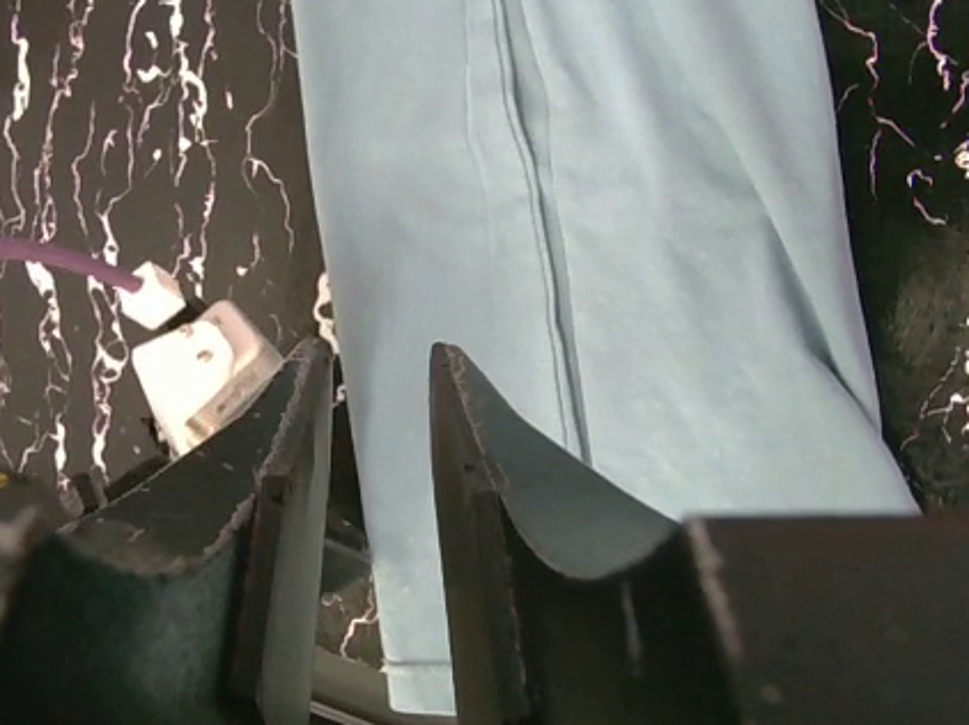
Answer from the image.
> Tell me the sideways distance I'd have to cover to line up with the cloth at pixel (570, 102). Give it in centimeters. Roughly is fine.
right by 8 cm
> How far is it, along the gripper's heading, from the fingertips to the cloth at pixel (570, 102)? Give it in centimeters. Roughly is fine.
approximately 23 cm
